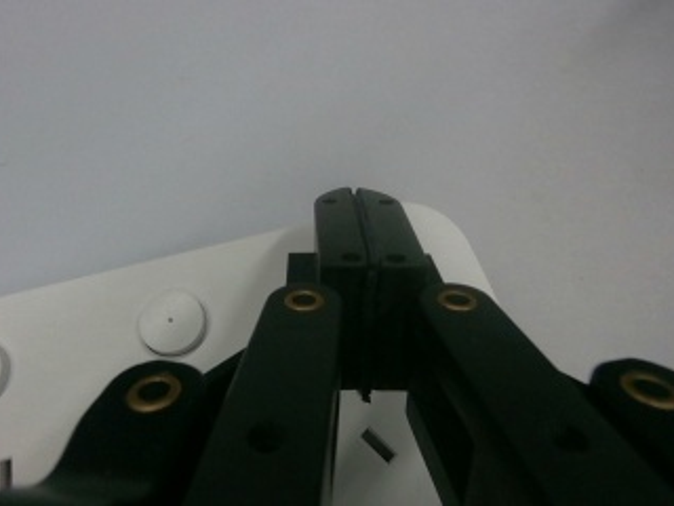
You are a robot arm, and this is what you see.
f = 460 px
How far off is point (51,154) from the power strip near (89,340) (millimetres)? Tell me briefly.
Straight-line distance, the power strip near (89,340) to point (51,154): 88 millimetres.
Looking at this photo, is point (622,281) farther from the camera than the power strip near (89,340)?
yes
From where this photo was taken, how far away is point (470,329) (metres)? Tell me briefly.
The depth of point (470,329) is 0.069 metres.
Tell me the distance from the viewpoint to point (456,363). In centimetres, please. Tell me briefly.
Point (456,363) appears at a camera distance of 6.3 centimetres.
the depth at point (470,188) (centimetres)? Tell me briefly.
From the viewpoint of this photo, point (470,188) is 15.9 centimetres away.
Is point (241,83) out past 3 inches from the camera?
yes
